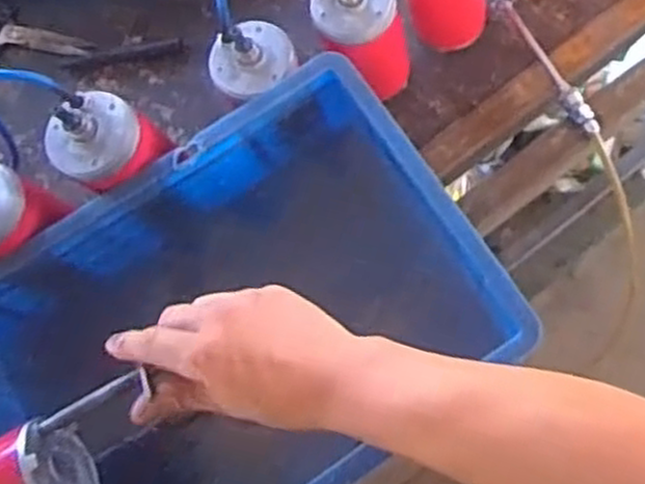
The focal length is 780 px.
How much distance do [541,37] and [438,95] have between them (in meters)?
0.119

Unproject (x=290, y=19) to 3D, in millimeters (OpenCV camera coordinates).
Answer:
(-33, -240, 836)

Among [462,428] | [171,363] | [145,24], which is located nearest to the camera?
[462,428]

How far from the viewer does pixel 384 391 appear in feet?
1.554

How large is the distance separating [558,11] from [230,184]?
1.235ft

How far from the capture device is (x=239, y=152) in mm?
694

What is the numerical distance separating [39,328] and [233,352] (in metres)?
0.289

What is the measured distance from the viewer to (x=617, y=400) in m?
0.408

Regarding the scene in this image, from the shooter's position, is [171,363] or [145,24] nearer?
[171,363]

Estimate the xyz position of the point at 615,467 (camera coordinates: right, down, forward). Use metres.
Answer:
(0.151, 0.115, 0.398)

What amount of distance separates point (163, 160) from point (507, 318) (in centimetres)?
29.9

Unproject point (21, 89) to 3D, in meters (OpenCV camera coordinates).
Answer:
(-0.310, -0.161, 0.850)

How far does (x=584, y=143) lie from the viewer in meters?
0.733

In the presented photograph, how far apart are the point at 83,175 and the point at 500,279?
330 mm

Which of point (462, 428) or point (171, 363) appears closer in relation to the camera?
point (462, 428)

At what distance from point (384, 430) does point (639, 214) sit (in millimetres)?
1119

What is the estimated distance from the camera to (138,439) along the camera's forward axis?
2.458 ft

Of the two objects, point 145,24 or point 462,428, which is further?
point 145,24

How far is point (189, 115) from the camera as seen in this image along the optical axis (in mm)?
826

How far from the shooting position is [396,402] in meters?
0.469

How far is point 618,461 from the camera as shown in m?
0.396

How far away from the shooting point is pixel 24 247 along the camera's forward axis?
0.644 meters

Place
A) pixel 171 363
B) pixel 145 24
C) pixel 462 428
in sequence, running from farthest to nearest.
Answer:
pixel 145 24
pixel 171 363
pixel 462 428
